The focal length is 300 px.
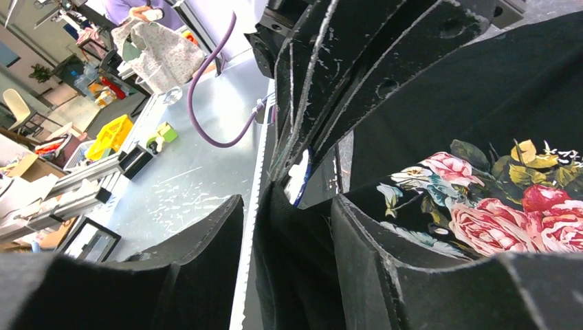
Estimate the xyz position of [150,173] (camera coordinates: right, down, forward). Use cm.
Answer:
(-28.5, 1.5, 60.7)

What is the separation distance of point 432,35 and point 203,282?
111mm

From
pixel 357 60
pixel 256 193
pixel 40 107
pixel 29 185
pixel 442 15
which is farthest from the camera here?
pixel 40 107

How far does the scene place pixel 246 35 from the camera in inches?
16.57

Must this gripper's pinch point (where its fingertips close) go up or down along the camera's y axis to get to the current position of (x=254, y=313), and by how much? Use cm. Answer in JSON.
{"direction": "down", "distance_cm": 13.6}

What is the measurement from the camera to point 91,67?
413.8 cm

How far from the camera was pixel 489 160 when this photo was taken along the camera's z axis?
0.951 feet

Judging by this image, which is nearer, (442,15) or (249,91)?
(442,15)

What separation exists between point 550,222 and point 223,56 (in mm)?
755

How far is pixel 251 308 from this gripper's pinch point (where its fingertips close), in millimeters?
215

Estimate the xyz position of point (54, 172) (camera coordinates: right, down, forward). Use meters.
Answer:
(-2.108, 0.060, 2.637)

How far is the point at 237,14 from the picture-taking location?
406 mm

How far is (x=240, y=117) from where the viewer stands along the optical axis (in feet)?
1.903

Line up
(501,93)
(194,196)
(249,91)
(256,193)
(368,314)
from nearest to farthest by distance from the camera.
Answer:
1. (368,314)
2. (501,93)
3. (256,193)
4. (194,196)
5. (249,91)

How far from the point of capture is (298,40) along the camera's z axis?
5.82 inches

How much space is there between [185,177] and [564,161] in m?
0.512

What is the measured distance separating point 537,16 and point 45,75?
5.545 m

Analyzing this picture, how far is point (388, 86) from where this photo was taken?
128 mm

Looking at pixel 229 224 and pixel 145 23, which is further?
pixel 145 23

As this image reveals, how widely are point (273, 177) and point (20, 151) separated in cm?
358.1

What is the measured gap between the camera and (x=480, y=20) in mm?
98

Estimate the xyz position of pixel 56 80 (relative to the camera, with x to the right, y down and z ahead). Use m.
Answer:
(-3.415, -1.260, 4.308)

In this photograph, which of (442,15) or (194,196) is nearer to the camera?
(442,15)

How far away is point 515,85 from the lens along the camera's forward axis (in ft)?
1.081

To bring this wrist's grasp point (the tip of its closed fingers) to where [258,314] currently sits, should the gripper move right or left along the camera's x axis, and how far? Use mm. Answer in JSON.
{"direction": "left", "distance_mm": 30}

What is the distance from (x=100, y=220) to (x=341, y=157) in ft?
1.642

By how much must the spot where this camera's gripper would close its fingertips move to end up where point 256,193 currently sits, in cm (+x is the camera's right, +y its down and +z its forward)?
(-4.5, 2.2, 27.1)
